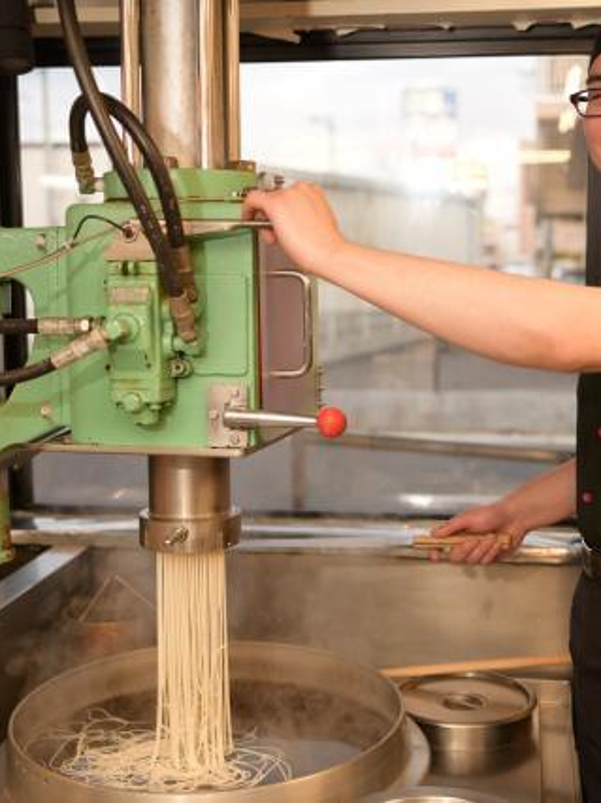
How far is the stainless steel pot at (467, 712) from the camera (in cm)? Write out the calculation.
Edge pixels: (404, 705), (534, 705)
Physical size: about 22.0 cm
Size in pixels = 534 - 404 = 130 px
Focal length: about 1090 px
Distance = focal length * physical size / size in pixels = 1090 * 22.0 / 130 = 184.5 cm
